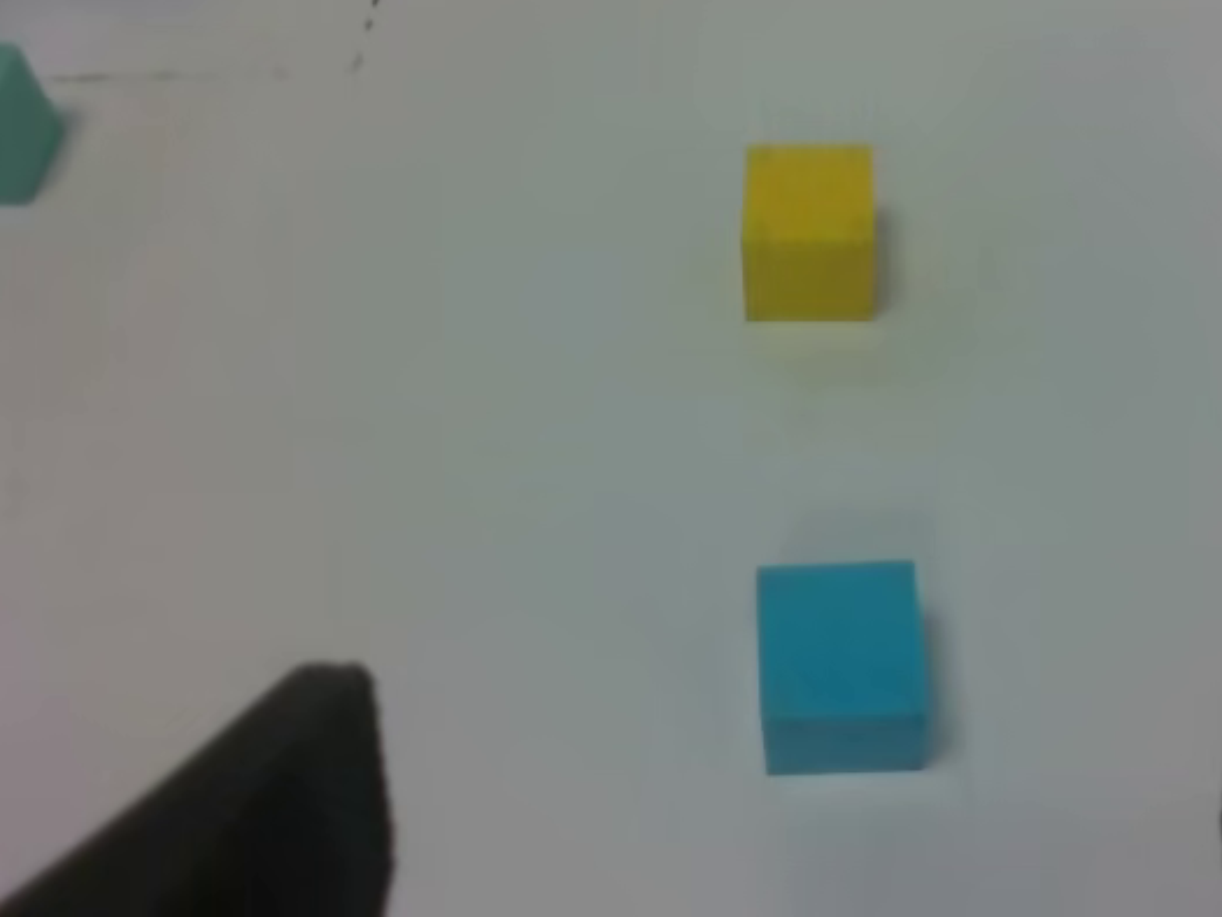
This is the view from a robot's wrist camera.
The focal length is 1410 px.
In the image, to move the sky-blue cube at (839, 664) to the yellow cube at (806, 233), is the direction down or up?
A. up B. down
A
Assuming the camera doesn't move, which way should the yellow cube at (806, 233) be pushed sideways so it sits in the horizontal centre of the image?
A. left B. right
A
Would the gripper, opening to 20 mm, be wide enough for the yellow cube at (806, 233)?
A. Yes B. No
B
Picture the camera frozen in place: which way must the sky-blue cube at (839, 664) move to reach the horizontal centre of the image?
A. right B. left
B
